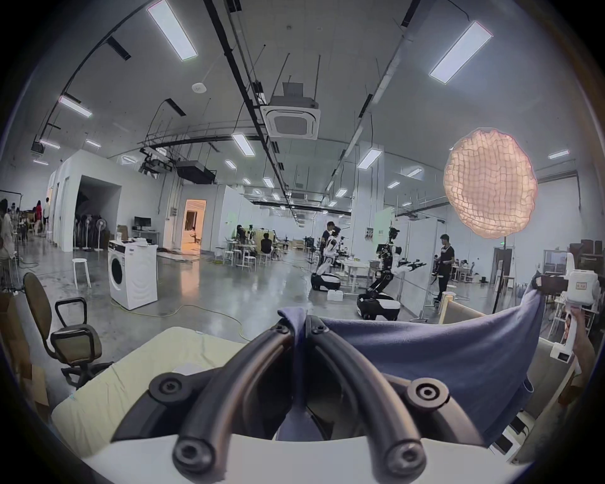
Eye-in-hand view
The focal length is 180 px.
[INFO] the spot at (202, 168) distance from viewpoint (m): 5.66
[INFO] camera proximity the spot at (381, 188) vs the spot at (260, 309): spot at (260, 309)
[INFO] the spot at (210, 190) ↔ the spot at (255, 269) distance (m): 3.90
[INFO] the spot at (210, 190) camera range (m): 6.59
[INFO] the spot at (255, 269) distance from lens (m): 5.78
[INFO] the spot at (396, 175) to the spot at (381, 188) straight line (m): 2.09
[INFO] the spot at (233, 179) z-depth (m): 7.30
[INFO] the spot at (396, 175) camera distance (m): 7.21
